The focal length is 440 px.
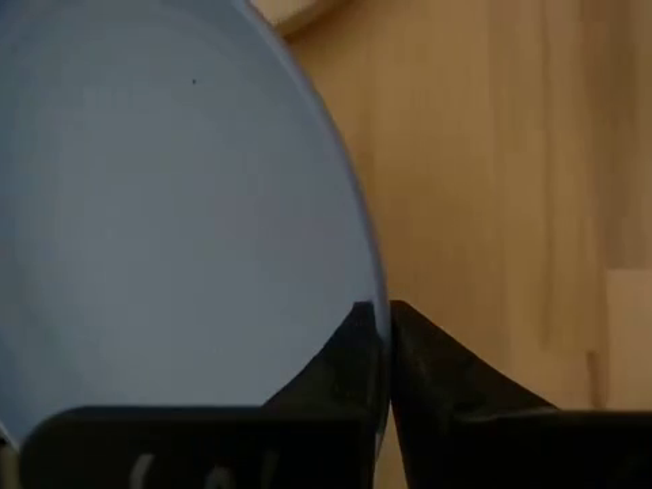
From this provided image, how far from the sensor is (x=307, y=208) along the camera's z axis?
0.121 meters

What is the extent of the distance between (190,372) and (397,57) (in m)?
0.265

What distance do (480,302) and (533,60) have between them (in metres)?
0.163

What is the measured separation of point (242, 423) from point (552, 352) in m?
0.290

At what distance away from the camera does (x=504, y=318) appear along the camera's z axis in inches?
11.28

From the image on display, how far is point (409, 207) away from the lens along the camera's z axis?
316 mm

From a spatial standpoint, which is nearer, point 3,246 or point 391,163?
point 3,246

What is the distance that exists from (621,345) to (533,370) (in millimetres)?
55

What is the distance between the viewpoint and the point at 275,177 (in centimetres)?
12.5

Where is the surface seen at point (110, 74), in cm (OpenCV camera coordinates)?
(-6.7, -5.3, 14.0)

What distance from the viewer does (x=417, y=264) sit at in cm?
31.3

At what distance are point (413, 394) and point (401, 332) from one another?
1.3cm

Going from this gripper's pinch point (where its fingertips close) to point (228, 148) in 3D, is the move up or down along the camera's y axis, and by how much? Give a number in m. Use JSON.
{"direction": "up", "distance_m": 0.048}

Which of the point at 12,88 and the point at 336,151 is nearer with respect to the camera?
the point at 336,151

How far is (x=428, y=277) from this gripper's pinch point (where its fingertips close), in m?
0.209

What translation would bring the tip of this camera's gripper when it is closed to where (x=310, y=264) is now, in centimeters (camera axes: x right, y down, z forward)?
(-2.0, -1.5, 1.3)

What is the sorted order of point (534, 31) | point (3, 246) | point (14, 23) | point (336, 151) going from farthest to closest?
1. point (534, 31)
2. point (3, 246)
3. point (14, 23)
4. point (336, 151)

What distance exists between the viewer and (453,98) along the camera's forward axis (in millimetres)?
303

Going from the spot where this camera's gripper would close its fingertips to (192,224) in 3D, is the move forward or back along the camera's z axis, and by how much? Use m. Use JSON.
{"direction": "forward", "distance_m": 0.030}

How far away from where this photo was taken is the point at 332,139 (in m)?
0.117

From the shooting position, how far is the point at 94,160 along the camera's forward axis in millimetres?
150

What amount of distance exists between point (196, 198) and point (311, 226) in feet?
0.131

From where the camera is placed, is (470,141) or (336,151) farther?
(470,141)

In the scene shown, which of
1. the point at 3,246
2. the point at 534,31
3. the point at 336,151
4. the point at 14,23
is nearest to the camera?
the point at 336,151

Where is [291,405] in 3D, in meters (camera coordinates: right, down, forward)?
(-0.005, 0.022, 0.060)

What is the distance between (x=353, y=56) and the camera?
0.329m

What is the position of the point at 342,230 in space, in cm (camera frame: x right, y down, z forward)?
(0.5, -0.4, 11.7)
